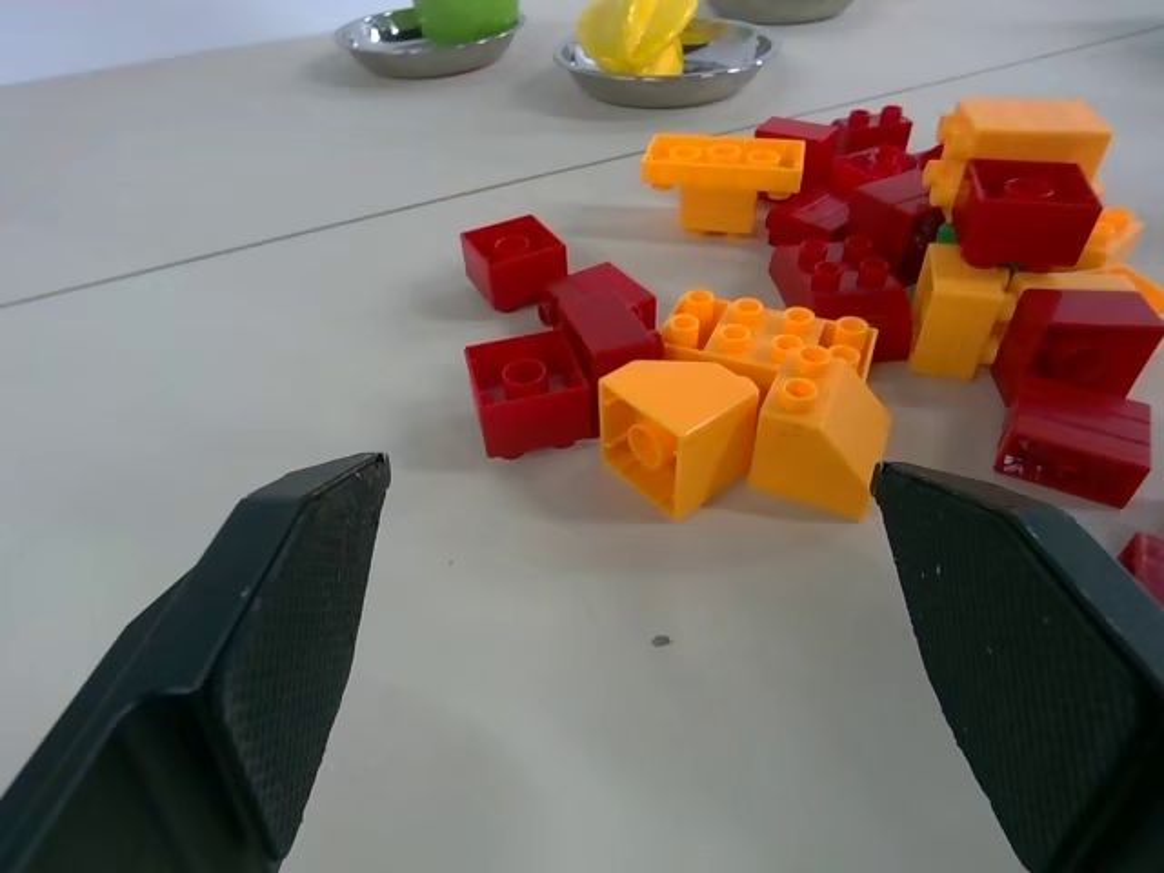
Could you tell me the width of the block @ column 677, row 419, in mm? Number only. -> 39
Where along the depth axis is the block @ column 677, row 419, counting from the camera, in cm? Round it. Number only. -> 17
